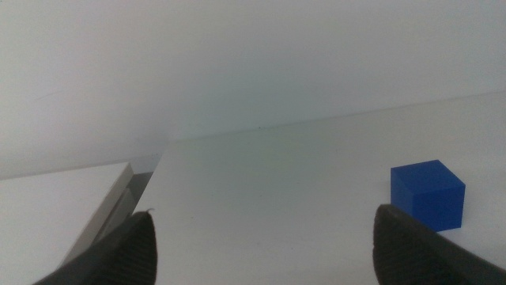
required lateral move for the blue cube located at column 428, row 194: right
